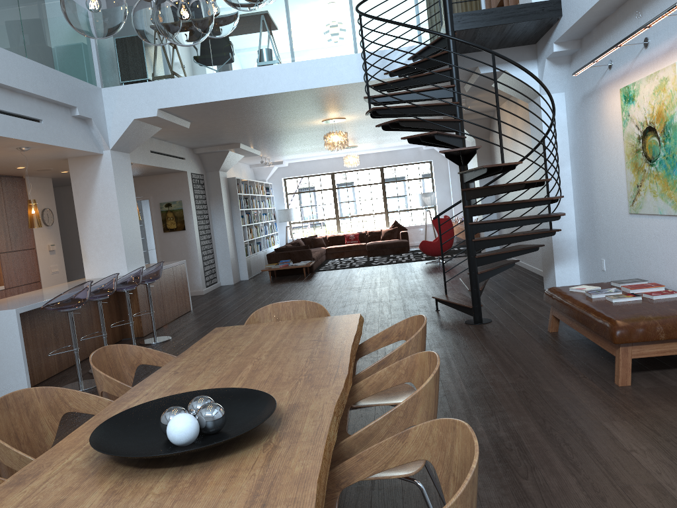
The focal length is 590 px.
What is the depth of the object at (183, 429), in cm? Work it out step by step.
Opposite edges: (183, 413), (183, 446)
True span ≈ 10.4 cm
Span in the image = 446 - 413 = 33 px
Depth = focal length * true span / span in the image = 590 * 10.4 / 33 = 185.9 cm
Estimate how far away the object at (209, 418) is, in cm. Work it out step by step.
Opposite edges: (211, 402), (211, 434)
True span ≈ 10.3 cm
Span in the image = 434 - 402 = 32 px
Depth = focal length * true span / span in the image = 590 * 10.3 / 32 = 189.9 cm
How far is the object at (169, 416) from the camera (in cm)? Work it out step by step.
Opposite edges: (161, 430), (185, 408)
True span ≈ 10.4 cm
Span in the image = sqrt((185 - 161)^2 + (430 - 408)^2) = 33 px
Depth = focal length * true span / span in the image = 590 * 10.4 / 33 = 185.9 cm
